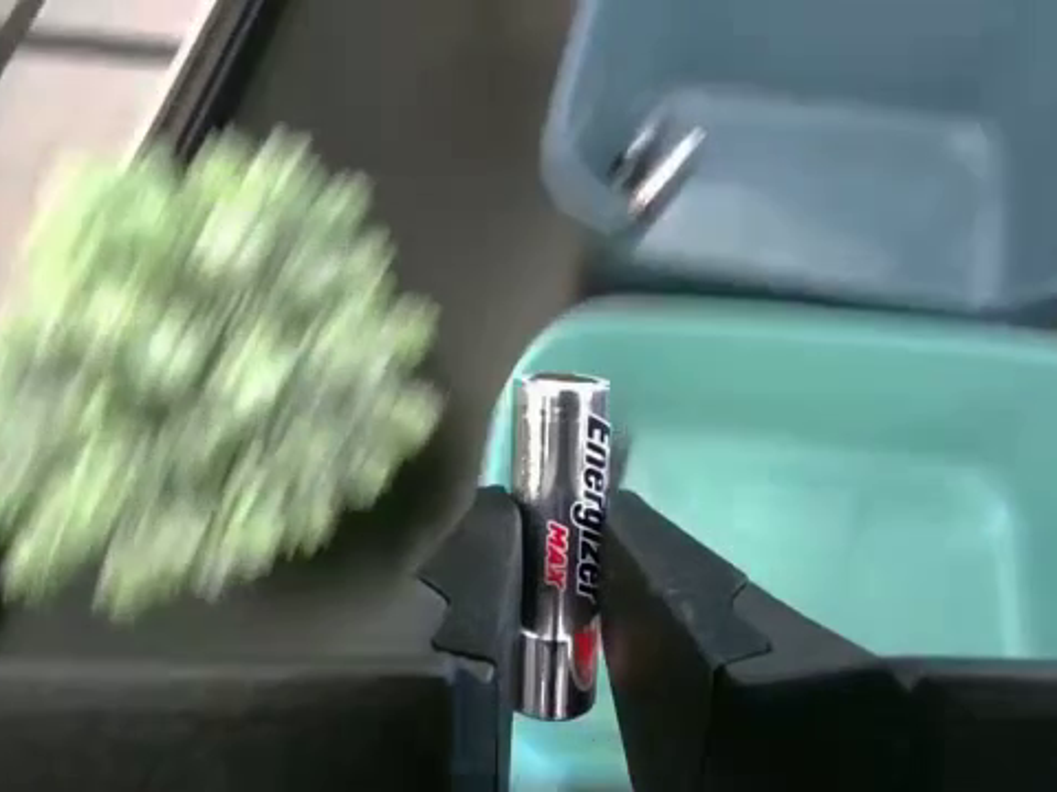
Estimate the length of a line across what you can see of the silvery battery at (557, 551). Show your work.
Actual size: about 4.7 cm
Opposite edges: (552, 718), (564, 375)
Size in the image = sqrt((564 - 552)^2 + (718 - 375)^2) = 343 px
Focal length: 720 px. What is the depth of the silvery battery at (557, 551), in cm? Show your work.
Distance from the camera = focal length * actual size / size in the image = 720 * 4.7 / 343 = 9.9 cm
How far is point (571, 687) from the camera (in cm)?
9.8
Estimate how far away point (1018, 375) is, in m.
0.210
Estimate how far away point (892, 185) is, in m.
0.308
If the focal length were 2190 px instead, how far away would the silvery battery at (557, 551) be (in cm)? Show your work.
Distance from the camera = focal length * actual size / size in the image = 2190 * 4.7 / 343 = 30.0 cm
